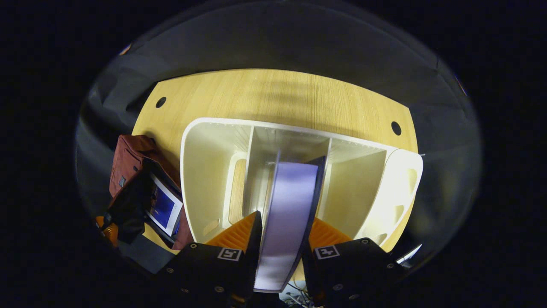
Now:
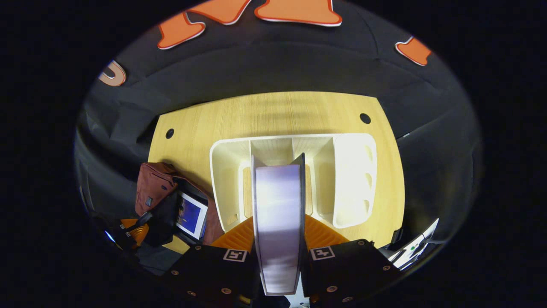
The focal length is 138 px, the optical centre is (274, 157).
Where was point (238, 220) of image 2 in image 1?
[221, 224]
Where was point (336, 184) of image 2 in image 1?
[365, 218]
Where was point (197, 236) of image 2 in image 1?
[170, 233]
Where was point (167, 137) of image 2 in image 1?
[157, 106]
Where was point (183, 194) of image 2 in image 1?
[155, 179]
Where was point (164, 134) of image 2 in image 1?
[155, 103]
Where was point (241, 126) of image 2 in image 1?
[245, 105]
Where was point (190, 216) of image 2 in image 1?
[162, 208]
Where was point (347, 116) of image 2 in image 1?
[378, 120]
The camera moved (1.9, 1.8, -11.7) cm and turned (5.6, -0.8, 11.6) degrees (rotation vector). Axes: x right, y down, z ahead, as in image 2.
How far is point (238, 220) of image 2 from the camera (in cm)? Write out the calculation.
Same point in image 1: (221, 224)
Lens distortion: too large to triangulate
Depth: about 38.7 cm
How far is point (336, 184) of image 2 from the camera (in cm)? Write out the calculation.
Same point in image 1: (365, 218)
Lens distortion: too large to triangulate
Depth: about 24.2 cm
